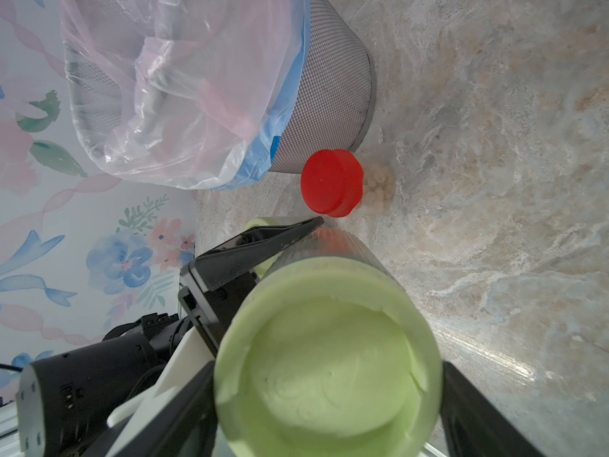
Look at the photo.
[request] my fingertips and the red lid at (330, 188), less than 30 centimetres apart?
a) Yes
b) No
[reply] a) Yes
